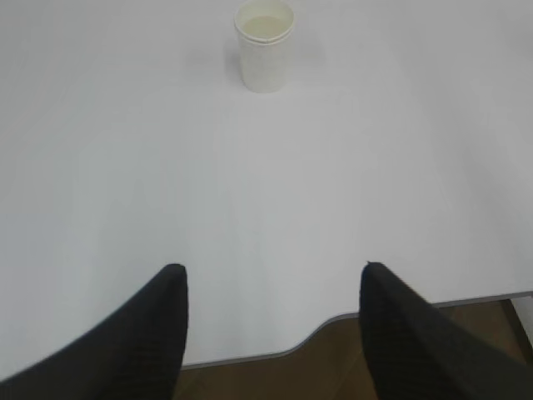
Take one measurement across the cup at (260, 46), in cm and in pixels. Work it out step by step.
True size ≈ 5.7 cm
Edges: (238, 46), (290, 46)
Size in pixels = 290 − 238 = 52 px
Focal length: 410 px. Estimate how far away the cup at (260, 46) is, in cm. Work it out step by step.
Distance = focal length × true size / size in pixels = 410 × 5.7 / 52 = 44.9 cm
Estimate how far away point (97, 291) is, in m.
0.37
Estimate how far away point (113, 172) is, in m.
0.44
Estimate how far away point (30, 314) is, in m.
0.36
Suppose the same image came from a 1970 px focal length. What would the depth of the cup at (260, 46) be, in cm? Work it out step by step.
Distance = focal length × true size / size in pixels = 1970 × 5.7 / 52 = 215.9 cm
